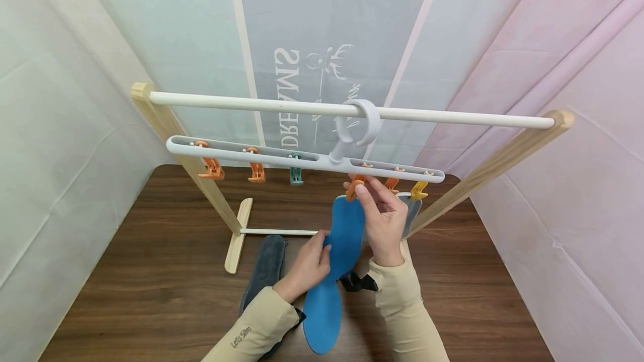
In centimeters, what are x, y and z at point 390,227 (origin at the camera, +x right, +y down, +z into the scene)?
(9.8, 7.0, 31.6)

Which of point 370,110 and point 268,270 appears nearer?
point 370,110

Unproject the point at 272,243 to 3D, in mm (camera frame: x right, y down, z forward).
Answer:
(-113, 174, 577)

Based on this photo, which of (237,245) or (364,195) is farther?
(237,245)

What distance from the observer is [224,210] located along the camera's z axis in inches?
18.29

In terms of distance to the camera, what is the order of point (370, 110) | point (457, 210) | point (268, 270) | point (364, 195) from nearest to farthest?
point (370, 110)
point (364, 195)
point (268, 270)
point (457, 210)

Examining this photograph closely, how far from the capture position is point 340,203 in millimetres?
381

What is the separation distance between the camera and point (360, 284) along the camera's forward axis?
34.3 cm

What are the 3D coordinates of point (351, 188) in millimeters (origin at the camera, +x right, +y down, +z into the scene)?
(49, 13, 347)

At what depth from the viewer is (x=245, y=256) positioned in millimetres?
568

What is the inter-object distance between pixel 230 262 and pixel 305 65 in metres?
0.51

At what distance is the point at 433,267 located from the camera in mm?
578

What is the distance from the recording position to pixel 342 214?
1.284 feet

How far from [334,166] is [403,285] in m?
0.20

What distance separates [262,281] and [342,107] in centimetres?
46.3

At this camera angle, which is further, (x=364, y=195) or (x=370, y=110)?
(x=364, y=195)

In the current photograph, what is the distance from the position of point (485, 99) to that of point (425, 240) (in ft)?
1.34

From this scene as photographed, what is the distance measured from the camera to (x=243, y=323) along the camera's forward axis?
13.67 inches

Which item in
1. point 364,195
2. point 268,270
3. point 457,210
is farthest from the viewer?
point 457,210

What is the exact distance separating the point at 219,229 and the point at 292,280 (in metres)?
0.33

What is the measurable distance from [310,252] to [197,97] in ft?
1.01

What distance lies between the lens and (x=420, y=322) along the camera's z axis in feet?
1.08

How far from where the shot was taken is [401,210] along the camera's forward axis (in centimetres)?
32.2
